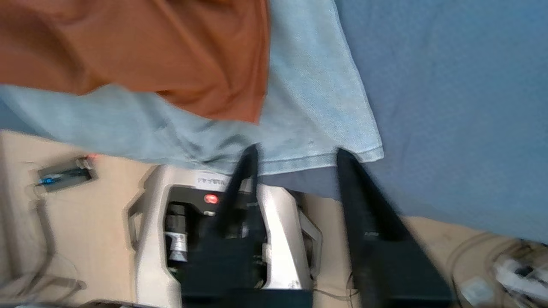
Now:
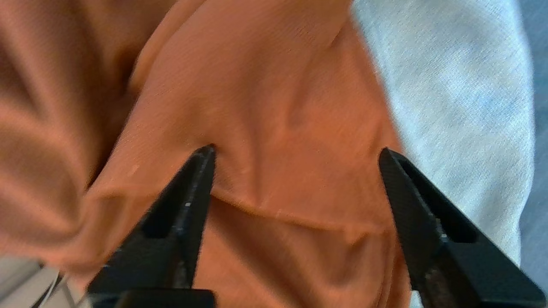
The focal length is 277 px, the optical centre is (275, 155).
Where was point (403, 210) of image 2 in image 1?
on the gripper
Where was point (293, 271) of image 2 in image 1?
[204, 29]
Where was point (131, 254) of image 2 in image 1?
on the gripper
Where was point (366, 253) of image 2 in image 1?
[248, 13]
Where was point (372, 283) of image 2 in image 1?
[253, 32]
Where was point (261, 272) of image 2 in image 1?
[181, 18]
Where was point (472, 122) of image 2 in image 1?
out of view
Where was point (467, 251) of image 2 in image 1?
on the gripper
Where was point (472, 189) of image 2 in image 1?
out of view
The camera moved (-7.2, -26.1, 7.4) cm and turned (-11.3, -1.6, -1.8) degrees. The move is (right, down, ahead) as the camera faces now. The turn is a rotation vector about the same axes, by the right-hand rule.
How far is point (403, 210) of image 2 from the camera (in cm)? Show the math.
In image 1: it moves with the camera, so can't triangulate
Depth by eye ≈ 9.4 cm
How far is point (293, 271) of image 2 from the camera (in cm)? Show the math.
In image 1: (204, 29)
Lens distortion: small
With the camera's turn undone = (204, 29) rotated by (11.3, 1.6, 1.8) degrees = (209, -46)
Shift in y = -46 - 271 = -317 px
Pixels from centre = -46 - 155 = -201 px
Depth = (focal length × move down - pixels from centre × move ahead) / shift = (277 × (-26.1) - (-201) × 7.4) / (-317) = (-7229.7 - (-1487.4)) / (-317) = -5742.3 / (-317) = 18.1 cm
